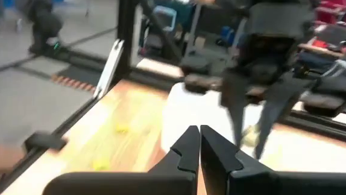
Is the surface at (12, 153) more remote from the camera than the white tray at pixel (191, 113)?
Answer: no
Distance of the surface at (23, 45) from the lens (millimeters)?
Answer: 2454
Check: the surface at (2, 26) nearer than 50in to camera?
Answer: no
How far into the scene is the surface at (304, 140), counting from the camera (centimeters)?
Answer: 47.8
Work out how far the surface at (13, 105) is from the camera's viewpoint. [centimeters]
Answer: 154.7
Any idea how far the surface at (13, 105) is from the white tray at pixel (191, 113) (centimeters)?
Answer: 170.3
